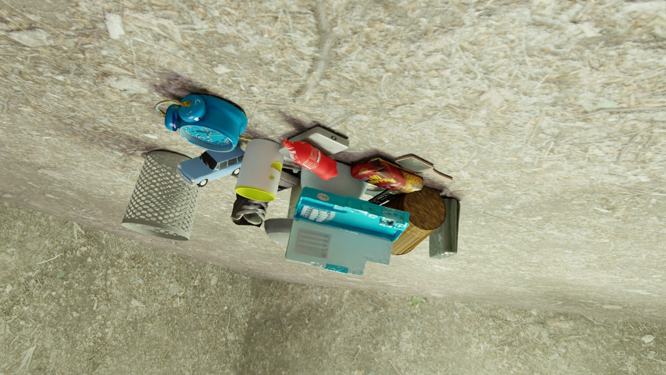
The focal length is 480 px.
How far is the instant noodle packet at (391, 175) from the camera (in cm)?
96.5
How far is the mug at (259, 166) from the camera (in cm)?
96.1
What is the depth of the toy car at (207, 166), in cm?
95.8
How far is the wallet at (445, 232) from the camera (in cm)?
109.3
